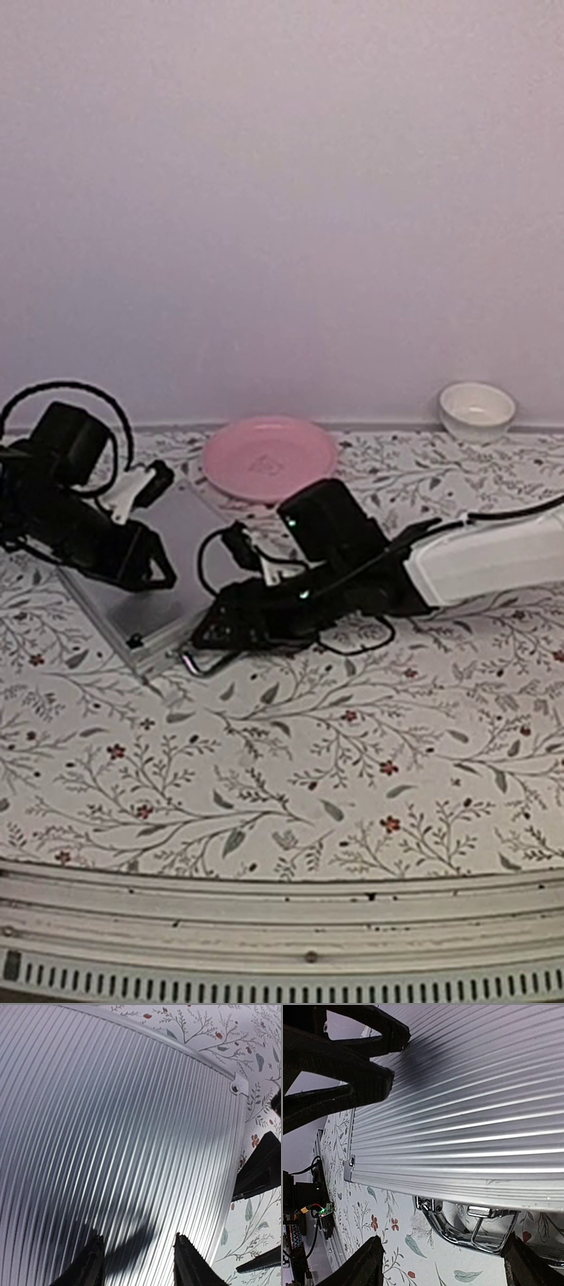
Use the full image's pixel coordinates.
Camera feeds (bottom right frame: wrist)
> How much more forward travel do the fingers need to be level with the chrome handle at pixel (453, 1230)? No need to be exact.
Roughly 3 cm.
